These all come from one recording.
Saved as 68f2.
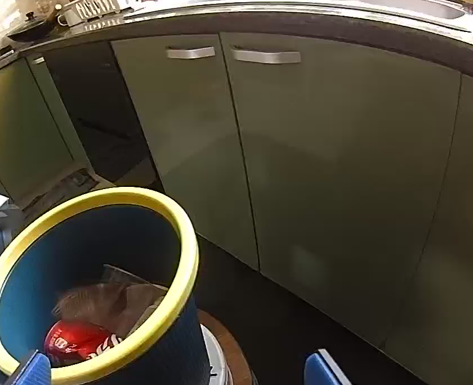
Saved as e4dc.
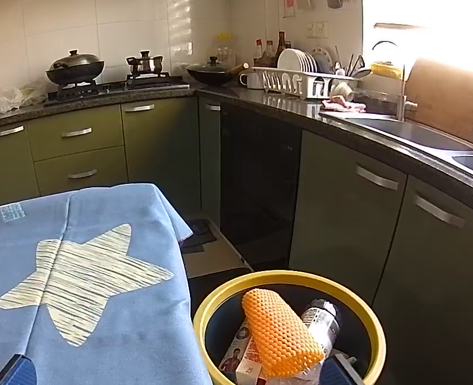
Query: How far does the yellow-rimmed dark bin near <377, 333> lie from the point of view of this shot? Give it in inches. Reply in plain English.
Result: Looks like 14.3 inches.
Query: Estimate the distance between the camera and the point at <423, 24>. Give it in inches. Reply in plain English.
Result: Roughly 43.1 inches from the viewpoint.
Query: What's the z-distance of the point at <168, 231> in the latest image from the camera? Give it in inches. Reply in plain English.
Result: 18.9 inches or so.
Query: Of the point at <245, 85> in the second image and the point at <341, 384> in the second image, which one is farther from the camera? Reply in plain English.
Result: I think the point at <245, 85> in the second image.
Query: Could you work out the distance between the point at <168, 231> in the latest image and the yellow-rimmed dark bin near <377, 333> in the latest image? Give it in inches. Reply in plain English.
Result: 12.3 inches or so.
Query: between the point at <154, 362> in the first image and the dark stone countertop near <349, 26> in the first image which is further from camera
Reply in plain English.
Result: That's the dark stone countertop near <349, 26> in the first image.
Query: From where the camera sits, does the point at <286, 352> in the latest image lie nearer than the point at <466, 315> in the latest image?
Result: yes
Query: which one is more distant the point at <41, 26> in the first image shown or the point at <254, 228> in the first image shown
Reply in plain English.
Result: the point at <41, 26> in the first image shown
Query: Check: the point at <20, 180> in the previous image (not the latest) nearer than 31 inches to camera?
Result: no
